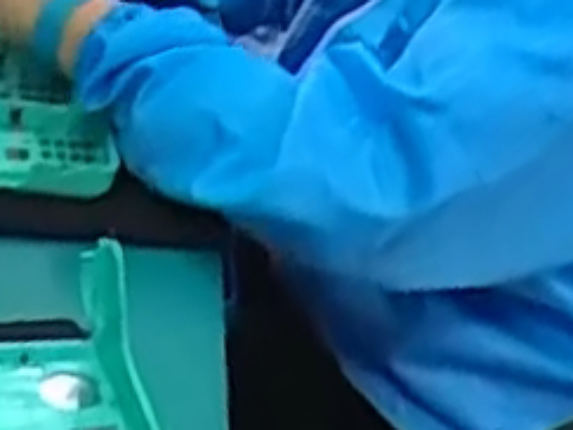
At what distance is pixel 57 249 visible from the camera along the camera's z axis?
0.736 metres

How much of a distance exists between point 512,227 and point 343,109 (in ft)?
0.369

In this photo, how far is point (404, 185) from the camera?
0.729 m

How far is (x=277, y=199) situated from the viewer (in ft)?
2.413

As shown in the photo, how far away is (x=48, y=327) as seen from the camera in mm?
641

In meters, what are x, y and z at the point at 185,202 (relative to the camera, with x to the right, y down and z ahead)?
(-0.054, -0.007, 0.753)

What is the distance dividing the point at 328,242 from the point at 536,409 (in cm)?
24.8

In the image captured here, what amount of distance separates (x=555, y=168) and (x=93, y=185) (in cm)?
24.5

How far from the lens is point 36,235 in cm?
73.5

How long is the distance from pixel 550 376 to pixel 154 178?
0.295 meters

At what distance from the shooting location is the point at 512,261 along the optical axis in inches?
31.72

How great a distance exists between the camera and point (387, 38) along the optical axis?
86.7 centimetres

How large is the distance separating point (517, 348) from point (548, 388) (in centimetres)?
4.4

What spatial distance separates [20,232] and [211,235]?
101 millimetres

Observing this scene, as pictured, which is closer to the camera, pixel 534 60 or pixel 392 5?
pixel 534 60

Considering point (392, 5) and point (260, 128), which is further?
point (392, 5)

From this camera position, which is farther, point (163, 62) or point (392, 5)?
point (392, 5)

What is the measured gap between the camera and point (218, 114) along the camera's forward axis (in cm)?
77.1

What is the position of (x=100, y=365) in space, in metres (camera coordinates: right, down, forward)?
(-0.082, 0.066, 0.618)

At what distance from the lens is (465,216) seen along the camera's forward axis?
75.9 cm

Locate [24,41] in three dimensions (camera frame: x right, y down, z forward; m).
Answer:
(-0.161, -0.107, 0.859)
